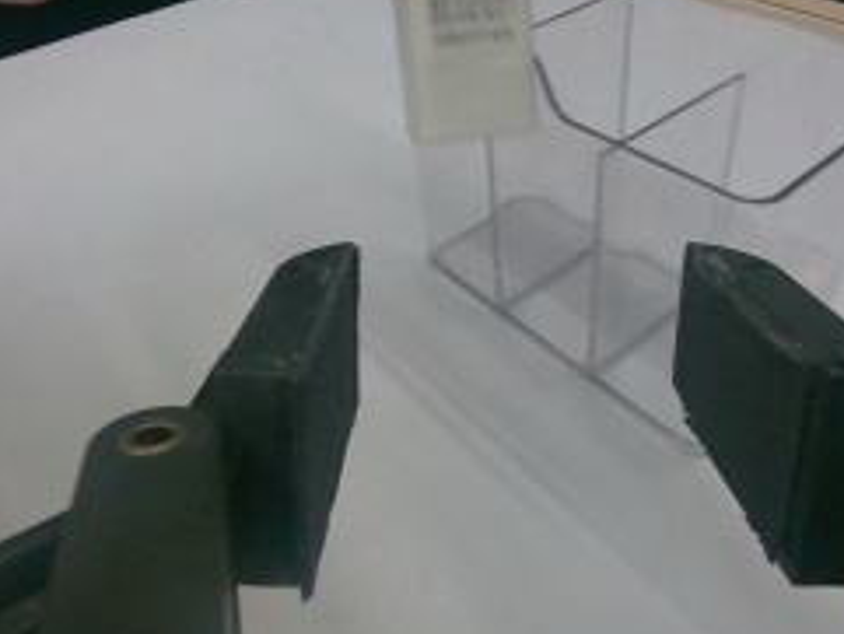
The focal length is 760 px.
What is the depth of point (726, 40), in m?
0.206
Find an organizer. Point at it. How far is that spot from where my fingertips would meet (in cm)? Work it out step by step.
Where the fingertips would meet: pixel (510, 302), depth ≈ 11.2 cm
Organizer: pixel (705, 141), depth ≈ 20.8 cm
Ahead = object depth - fingertip depth = 20.8 - 11.2 = 9.6 cm
Right of the fingertips ≈ 6.1 cm
Down from the fingertips ≈ -3.8 cm
Total distance = √(ahead² + right² + down²) = √(9.6² + 6.1² + (-3.8)²) = 12.0 cm
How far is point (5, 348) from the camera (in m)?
0.266
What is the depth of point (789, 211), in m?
0.158
